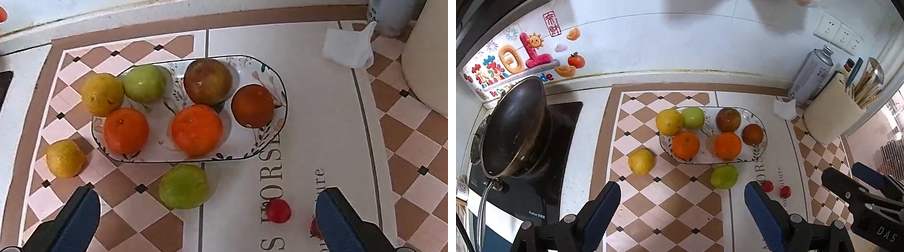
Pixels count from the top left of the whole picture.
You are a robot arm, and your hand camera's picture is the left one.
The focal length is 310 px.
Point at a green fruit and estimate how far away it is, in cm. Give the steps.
Position in the image: (184, 186)
Opposite edges: (158, 194), (208, 181)
Size in the image = sqrt((208 - 158)^2 + (194 - 181)^2) = 52 px
Actual size ≈ 6.1 cm
Distance = focal length * actual size / size in the image = 310 * 6.1 / 52 = 36.4 cm
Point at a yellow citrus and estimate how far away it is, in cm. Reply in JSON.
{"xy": [65, 159], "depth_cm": 39.5}
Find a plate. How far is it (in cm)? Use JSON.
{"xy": [274, 87], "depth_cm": 41.4}
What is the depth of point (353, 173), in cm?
35.7
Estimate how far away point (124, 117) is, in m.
0.392
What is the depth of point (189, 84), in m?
0.399
